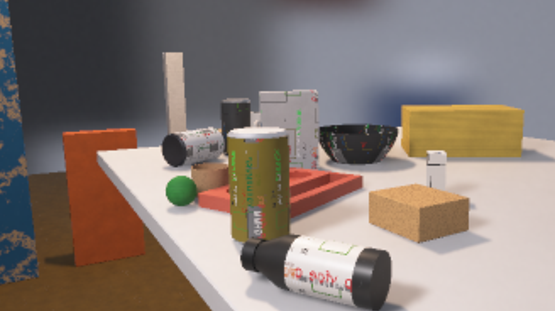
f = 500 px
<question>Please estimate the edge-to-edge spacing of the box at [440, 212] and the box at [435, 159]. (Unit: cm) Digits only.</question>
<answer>7.7</answer>
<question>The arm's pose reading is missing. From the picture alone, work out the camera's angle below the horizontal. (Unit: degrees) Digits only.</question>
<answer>10</answer>
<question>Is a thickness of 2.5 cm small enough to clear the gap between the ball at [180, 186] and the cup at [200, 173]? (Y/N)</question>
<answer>N</answer>
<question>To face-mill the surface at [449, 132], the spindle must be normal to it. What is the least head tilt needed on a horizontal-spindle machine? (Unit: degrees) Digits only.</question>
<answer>0</answer>
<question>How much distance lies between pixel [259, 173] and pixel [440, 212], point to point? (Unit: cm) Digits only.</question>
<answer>20.4</answer>
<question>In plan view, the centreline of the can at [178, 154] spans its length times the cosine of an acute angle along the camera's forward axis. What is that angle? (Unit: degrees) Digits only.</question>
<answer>34</answer>
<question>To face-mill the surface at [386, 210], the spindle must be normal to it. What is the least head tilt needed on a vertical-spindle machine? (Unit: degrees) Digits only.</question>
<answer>90</answer>
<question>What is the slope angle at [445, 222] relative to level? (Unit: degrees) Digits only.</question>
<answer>90</answer>
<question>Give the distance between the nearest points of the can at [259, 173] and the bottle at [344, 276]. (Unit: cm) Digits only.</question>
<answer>6.5</answer>
